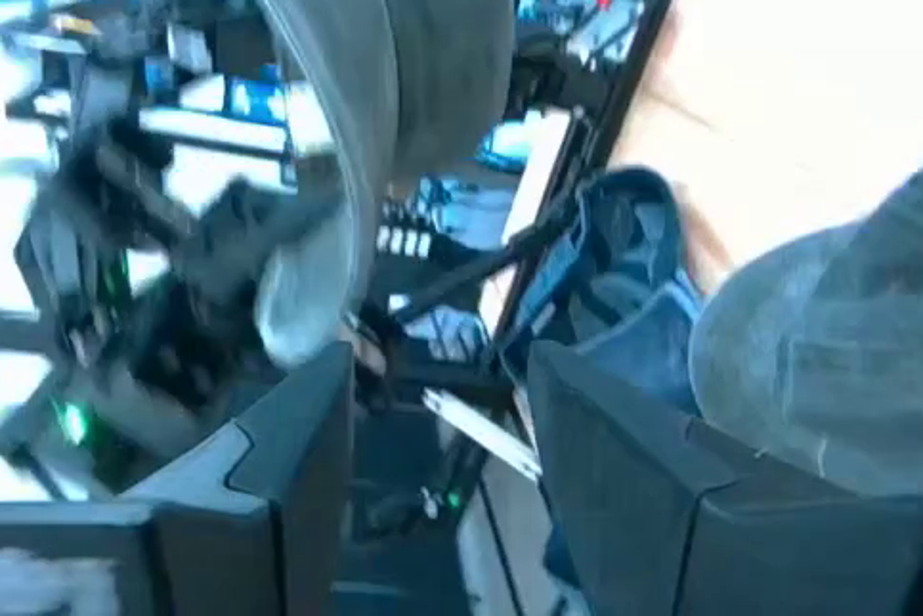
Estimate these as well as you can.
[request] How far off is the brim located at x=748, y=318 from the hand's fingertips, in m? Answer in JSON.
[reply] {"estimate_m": 0.297}
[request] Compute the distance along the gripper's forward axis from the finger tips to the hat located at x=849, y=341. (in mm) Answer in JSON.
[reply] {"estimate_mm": 129}
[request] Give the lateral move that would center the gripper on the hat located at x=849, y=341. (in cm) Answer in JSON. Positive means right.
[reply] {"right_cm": 17.4}
